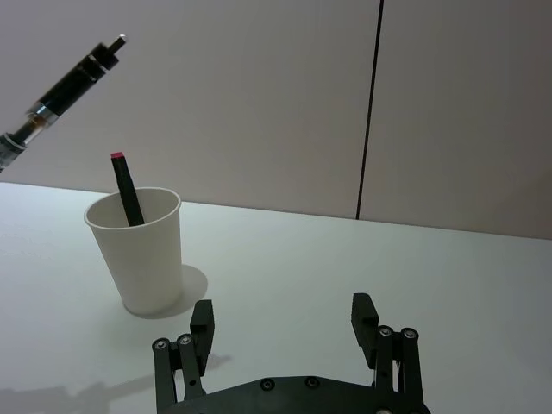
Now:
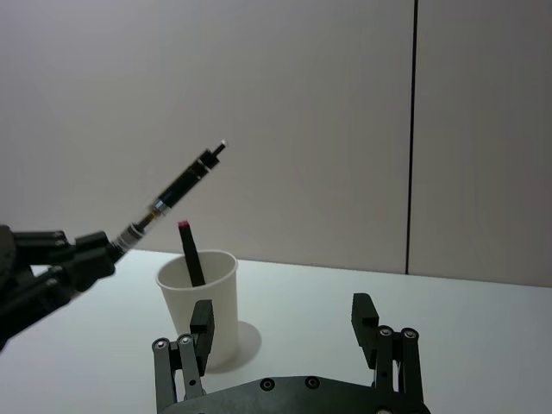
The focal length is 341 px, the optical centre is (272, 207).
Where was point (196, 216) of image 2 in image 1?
[135, 152]
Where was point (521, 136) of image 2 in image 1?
[482, 80]
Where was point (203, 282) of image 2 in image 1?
[141, 221]
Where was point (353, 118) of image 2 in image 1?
[314, 48]
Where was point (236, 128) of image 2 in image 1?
[182, 50]
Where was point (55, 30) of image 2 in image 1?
out of view
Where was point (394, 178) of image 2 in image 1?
[352, 118]
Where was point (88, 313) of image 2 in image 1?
[7, 258]
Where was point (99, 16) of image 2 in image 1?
out of view
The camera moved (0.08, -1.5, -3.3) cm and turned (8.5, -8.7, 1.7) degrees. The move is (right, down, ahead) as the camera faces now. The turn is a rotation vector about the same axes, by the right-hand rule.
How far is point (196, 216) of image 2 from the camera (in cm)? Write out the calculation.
In image 1: (135, 152)
Lens distortion: small
Corrected for the turn = (135, 152) rotated by (-8.5, 8.7, -1.7) degrees = (193, 208)
Parallax in y = 208 - 216 = -8 px, too small to triangulate
Depth ~ 63.4 cm
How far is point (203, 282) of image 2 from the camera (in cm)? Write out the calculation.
In image 1: (141, 221)
Lens distortion: small
Corrected for the turn = (141, 221) rotated by (-8.5, 8.7, -1.7) degrees = (197, 274)
Parallax in y = 274 - 282 = -8 px, too small to triangulate
Depth ~ 39.6 cm
